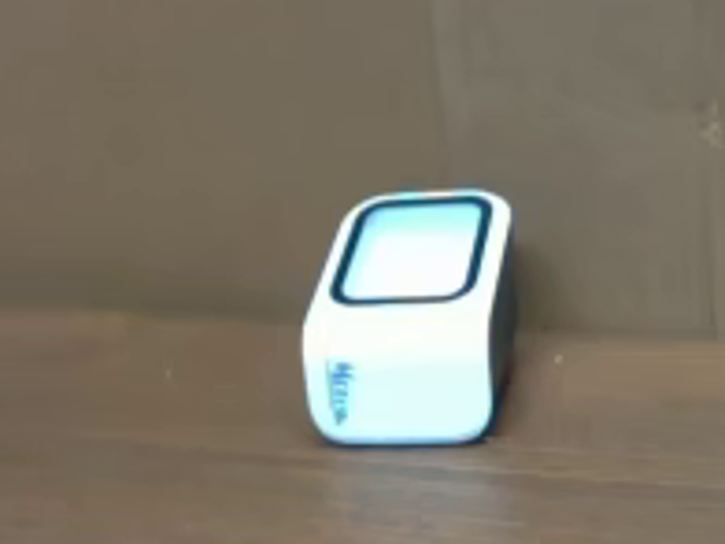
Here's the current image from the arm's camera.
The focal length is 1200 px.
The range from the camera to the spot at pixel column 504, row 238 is 58.8 cm.
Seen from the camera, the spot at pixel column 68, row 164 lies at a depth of 81.8 cm.
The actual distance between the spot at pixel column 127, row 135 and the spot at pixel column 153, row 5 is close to 8.7 cm.
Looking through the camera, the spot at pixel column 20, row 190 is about 84.9 cm away.
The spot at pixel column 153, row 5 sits 73.8 cm from the camera.
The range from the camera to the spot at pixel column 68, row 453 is 61.9 cm.
